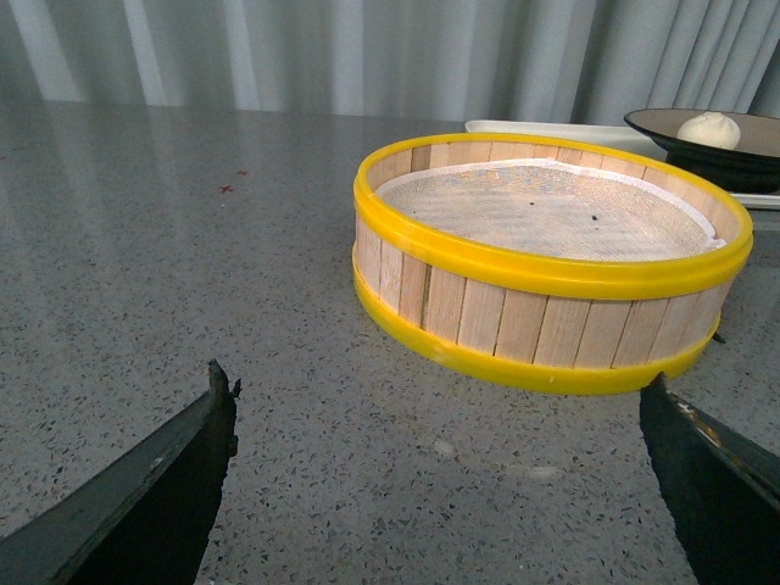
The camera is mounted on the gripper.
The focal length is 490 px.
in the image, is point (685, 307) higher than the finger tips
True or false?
True.
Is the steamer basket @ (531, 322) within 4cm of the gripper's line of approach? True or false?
False.
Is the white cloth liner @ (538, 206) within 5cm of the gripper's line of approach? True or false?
False.
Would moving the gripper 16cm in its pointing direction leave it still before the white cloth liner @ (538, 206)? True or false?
True.
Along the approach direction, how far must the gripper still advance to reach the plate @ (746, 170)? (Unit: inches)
12.8in.
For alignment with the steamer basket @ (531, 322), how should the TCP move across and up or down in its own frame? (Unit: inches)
Right 2.0in / down 1.6in.
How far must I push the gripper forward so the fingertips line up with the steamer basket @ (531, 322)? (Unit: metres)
0.095m.
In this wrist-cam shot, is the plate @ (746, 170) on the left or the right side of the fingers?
Right.
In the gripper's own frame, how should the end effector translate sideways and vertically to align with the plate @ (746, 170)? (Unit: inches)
Right 11.5in / down 1.5in.
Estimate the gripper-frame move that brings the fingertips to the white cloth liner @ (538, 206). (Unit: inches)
Right 3.9in / down 1.9in / forward 10.3in.
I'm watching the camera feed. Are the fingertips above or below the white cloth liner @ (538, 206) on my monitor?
Below.
